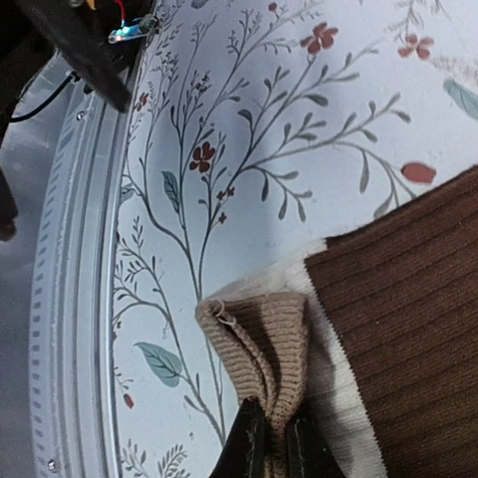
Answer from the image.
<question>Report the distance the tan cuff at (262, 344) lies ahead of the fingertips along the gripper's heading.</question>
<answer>Looking down the gripper's axis, the fingertips are behind the tan cuff at (262, 344) by 0.4 inches.</answer>
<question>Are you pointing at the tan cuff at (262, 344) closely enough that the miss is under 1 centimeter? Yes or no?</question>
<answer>No</answer>
